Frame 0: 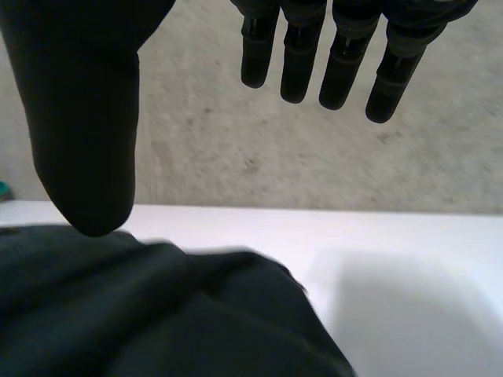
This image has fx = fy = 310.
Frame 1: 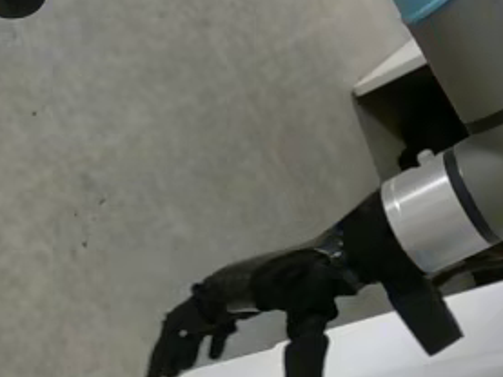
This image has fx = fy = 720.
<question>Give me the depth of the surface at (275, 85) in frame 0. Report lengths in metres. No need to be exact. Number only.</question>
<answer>0.47</answer>
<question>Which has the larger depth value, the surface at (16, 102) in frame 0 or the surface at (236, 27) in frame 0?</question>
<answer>surface at (16, 102) in frame 0</answer>
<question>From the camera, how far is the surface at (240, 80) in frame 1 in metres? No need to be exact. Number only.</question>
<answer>1.26</answer>
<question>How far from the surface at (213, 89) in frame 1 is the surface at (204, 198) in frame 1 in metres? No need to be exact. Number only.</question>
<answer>0.21</answer>
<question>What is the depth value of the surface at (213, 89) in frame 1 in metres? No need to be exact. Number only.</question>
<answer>1.19</answer>
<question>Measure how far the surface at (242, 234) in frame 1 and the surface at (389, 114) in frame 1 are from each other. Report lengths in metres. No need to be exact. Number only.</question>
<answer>0.69</answer>
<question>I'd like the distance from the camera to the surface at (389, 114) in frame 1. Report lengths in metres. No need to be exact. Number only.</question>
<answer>1.68</answer>
